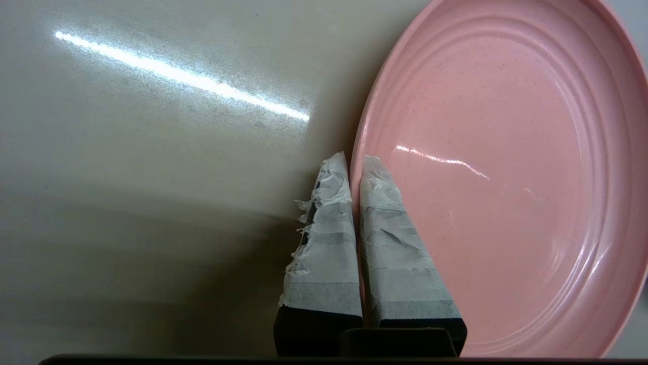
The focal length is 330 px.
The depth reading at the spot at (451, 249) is 17 centimetres.
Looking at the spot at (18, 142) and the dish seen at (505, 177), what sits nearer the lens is the spot at (18, 142).
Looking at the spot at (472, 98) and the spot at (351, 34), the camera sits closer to the spot at (351, 34).
